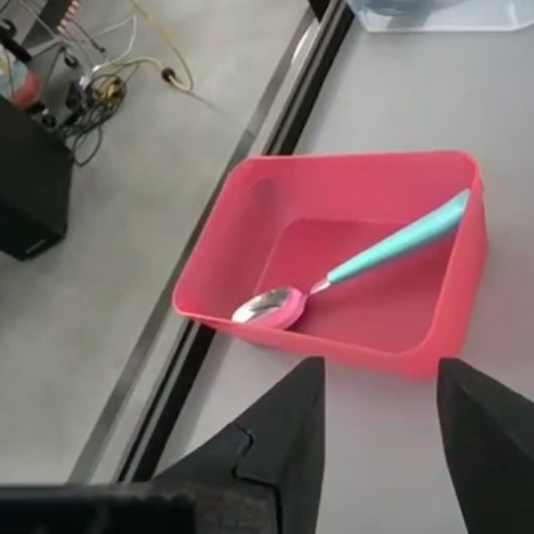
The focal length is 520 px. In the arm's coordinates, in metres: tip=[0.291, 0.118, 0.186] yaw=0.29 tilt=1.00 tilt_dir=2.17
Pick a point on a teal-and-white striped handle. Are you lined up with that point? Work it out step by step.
Teal-and-white striped handle: at (432, 227)
Where the gripper would land if lowered vertically: (527, 517)
Error right in the picture ≈ -0.016 m
Error up in the picture ≈ 0.155 m
Picture right, in the arm's axes = (cos(yaw), sin(yaw)) = (cos(0.29), sin(0.29)) = (0.958, 0.286)
Picture up, in the arm's axes = (-sin(yaw), cos(yaw)) = (-0.286, 0.958)
Move = error right · picture right + error up · picture up = -0.016 · (0.958, 0.286) + 0.155 · (-0.286, 0.958) = (-0.060, 0.144) m
New position = tip + move = (0.291, 0.118) + (-0.060, 0.144) = (0.231, 0.262) m
Length of the move = √((-0.060)² + 0.144²) = 0.156 m
Lined up (within 0.02 m)? 0.156 ≥ 0.02, so no
